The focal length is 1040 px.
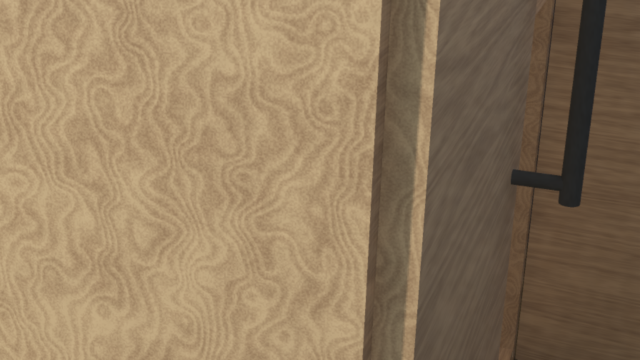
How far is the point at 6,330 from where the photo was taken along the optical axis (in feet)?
1.208

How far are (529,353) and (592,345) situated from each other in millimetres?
54

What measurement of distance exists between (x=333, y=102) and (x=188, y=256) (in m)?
0.074

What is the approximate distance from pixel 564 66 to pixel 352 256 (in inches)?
20.29

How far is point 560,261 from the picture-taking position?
0.838m

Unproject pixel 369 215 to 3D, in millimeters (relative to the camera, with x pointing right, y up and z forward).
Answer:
(15, -11, 308)

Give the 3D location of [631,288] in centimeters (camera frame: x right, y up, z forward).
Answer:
(24.7, -8.6, 82.2)

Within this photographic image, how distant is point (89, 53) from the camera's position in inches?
12.62

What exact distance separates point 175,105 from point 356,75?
5.9 cm

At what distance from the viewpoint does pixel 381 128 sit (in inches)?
12.08

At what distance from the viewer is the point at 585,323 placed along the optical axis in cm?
84.6

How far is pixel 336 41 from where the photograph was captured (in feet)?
0.964

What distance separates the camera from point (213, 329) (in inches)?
13.38

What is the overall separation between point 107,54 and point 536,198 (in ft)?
1.856

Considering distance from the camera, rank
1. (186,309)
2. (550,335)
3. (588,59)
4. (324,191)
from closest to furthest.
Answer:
(324,191)
(186,309)
(588,59)
(550,335)

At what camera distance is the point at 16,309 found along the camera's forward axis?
364mm

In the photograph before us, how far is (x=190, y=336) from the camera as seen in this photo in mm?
344

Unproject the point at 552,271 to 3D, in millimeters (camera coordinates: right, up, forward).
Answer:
(189, -74, 843)

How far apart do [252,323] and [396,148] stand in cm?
7.6

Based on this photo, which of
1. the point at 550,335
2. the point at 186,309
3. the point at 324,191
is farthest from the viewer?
the point at 550,335

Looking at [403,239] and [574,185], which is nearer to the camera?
[403,239]

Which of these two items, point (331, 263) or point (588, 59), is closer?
point (331, 263)
